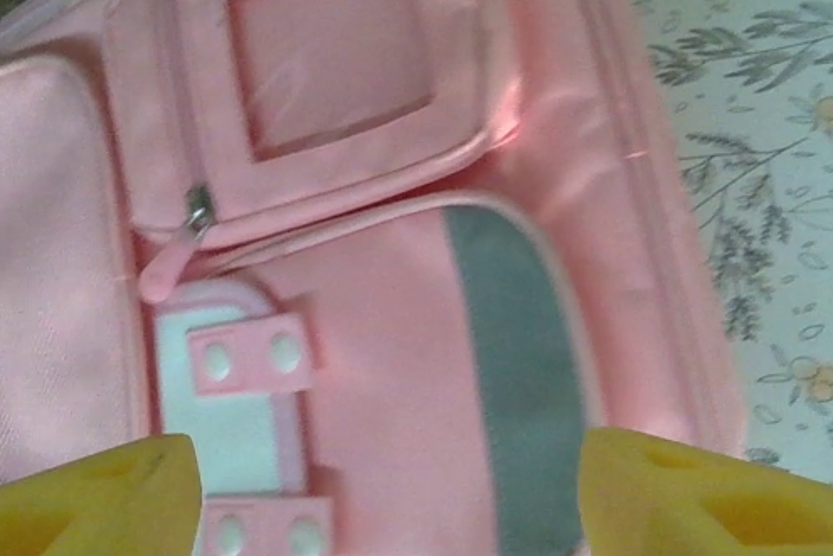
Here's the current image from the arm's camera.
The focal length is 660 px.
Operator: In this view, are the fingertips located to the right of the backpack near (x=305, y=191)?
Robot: yes
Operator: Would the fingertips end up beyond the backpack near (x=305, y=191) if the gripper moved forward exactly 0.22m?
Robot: yes
